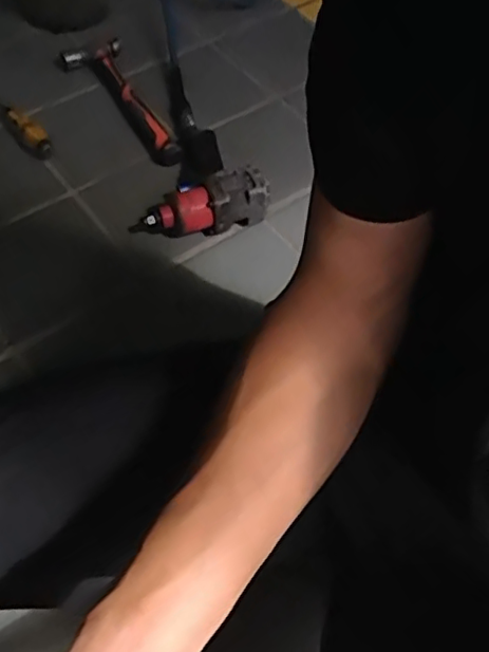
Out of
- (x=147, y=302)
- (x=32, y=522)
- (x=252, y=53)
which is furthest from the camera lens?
(x=252, y=53)

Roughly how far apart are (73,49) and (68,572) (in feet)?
3.160

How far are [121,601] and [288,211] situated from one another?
725 millimetres

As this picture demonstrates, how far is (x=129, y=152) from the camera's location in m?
1.017

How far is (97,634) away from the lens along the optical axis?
0.978 ft

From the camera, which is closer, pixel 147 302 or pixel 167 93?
pixel 147 302

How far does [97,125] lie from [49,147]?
9.6 centimetres

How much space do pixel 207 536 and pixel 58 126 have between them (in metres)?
0.871

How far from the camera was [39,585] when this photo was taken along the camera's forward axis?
43.2 centimetres

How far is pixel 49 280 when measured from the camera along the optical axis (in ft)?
2.852

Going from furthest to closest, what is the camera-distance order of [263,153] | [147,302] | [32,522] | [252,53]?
[252,53]
[263,153]
[147,302]
[32,522]

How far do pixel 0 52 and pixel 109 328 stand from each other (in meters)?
0.605

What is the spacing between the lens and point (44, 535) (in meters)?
0.418

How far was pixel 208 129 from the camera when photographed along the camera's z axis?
1.031m

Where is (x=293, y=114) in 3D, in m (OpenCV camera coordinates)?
(0.083, -0.362, 1.084)

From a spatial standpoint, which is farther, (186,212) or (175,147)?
(175,147)

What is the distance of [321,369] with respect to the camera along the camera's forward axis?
345mm

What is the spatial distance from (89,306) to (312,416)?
575 mm

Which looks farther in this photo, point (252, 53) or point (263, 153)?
point (252, 53)

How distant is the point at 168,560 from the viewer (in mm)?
311

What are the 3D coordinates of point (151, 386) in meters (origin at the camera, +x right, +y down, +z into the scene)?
(-0.067, 0.043, 0.450)

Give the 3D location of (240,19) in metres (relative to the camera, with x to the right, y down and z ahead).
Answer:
(-0.008, -0.592, 1.224)

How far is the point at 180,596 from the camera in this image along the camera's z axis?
307 mm
